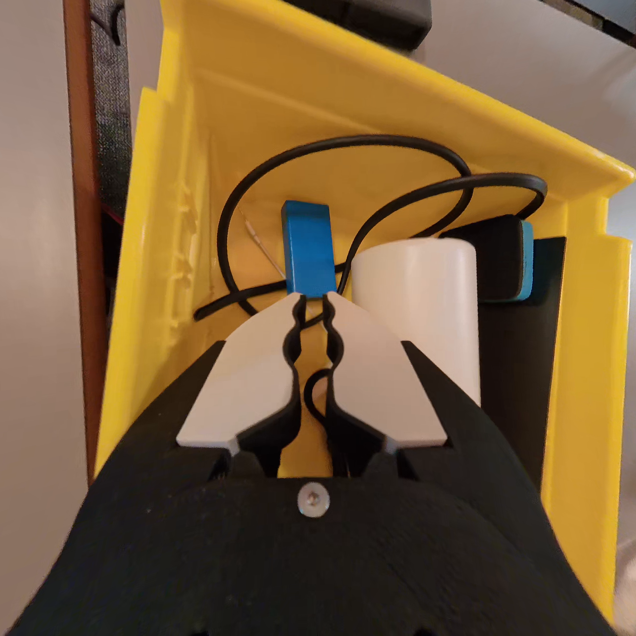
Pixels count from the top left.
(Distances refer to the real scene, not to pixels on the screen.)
The segment joining the spot at (447, 313) and the spot at (546, 350) has a length of 2.7 in.
Of the spot at (366, 65) and the spot at (353, 577), the more remote from the camera is the spot at (366, 65).
The Euclidean distance from the spot at (353, 577) to the spot at (40, 590) measures 2.0 in.
Measured in 3D, the distance from the spot at (366, 65) to the spot at (287, 402) is 4.4 in.
In the depth comparison of the spot at (287, 402) and the spot at (447, 313), the closer one is the spot at (287, 402).
The estimated depth of the spot at (40, 590) from the camera is 1.7 in.
The distance from the camera to the spot at (546, 350) is 6.0 in.
The distance between the lens and the spot at (322, 194) is 6.4 in.
